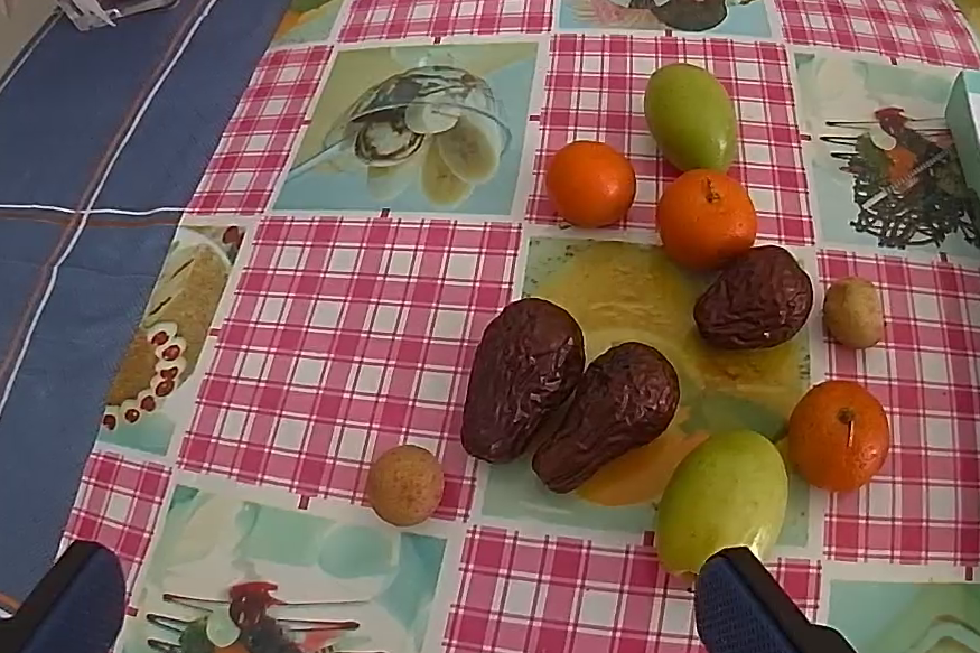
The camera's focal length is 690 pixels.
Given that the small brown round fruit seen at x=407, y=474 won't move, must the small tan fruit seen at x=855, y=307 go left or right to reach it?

Left

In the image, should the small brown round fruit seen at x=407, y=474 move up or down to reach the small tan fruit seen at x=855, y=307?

Up

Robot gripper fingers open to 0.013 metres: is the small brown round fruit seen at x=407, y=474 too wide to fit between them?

Yes

